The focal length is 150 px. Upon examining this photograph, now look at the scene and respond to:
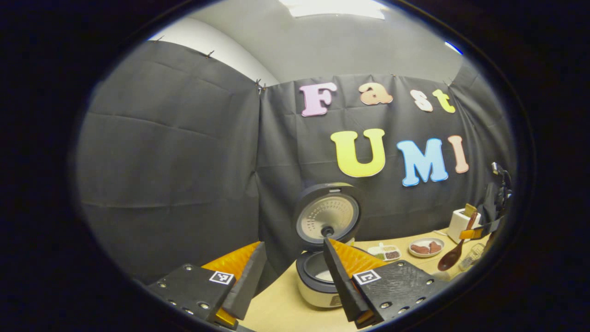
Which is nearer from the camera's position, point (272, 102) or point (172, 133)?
point (172, 133)

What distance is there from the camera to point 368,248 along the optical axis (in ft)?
2.026

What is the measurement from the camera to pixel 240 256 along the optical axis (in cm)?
10.9

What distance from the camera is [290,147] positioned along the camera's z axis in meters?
1.026

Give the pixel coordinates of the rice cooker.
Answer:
(315, 288)

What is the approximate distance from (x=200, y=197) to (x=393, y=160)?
1136 mm

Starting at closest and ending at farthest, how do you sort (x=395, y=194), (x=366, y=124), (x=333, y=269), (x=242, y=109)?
(x=333, y=269)
(x=395, y=194)
(x=366, y=124)
(x=242, y=109)

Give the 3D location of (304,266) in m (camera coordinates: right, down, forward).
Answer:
(0.030, 0.338, 0.348)

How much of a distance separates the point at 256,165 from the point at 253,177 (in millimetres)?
106

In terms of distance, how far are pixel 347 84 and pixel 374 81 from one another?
246 mm

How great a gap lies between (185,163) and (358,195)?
0.772 m

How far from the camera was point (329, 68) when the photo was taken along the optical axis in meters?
2.114

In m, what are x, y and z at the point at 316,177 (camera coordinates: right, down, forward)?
(0.136, 0.071, 0.919)

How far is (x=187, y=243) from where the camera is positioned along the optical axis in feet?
1.577

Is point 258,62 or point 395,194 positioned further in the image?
point 258,62

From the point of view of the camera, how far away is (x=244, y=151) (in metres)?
0.974

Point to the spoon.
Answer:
(449, 260)

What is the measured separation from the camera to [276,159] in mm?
1010

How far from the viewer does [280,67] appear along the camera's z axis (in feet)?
7.646
